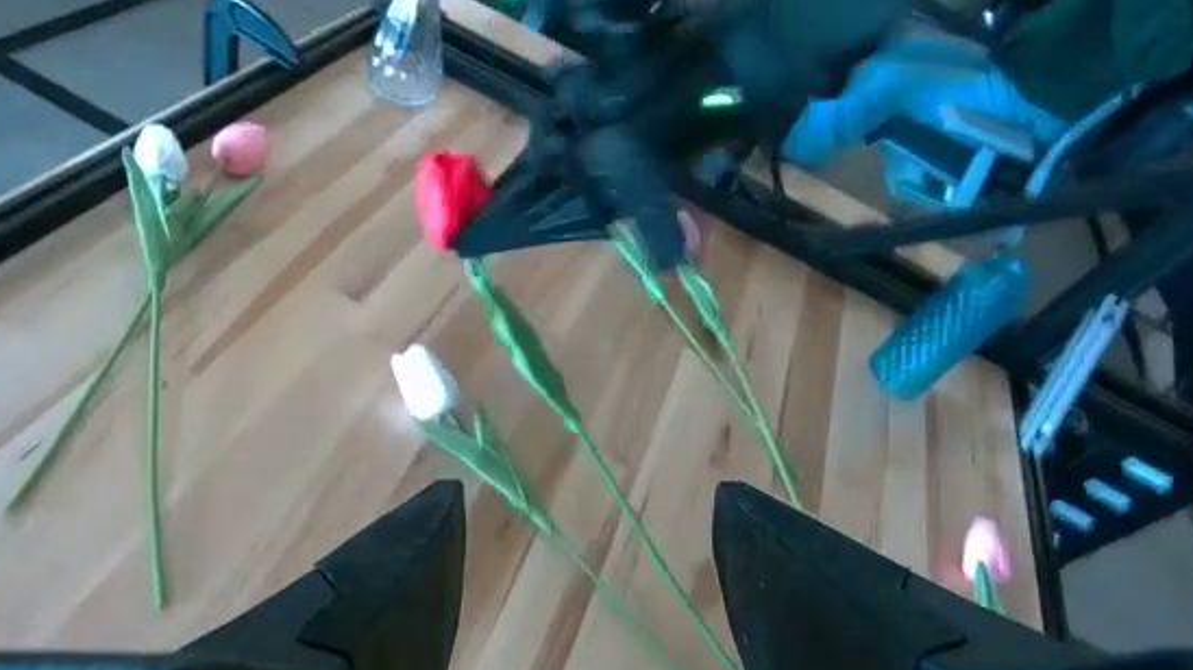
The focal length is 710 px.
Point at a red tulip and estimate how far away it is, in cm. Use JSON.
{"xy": [449, 181], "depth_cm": 33.7}
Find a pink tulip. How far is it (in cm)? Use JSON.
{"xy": [240, 140], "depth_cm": 51.6}
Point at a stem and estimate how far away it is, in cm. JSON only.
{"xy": [81, 410], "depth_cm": 38.3}
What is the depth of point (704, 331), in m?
0.592
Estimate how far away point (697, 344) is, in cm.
57.8
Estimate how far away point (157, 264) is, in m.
0.436
